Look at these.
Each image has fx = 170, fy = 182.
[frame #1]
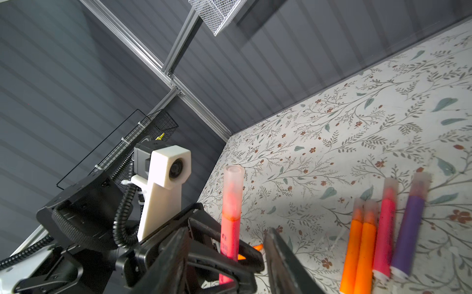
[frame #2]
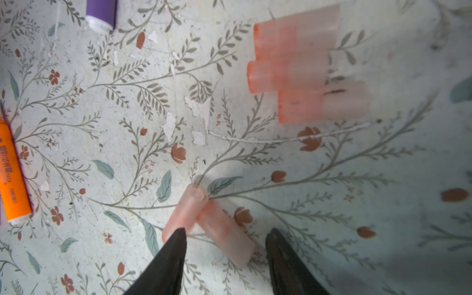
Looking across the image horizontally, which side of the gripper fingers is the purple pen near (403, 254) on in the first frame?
right

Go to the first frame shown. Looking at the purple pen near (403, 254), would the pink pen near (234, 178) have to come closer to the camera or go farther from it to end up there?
farther

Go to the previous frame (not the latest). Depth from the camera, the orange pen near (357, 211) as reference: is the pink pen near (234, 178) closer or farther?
closer

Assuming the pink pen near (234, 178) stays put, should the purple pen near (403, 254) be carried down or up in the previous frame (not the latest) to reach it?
up

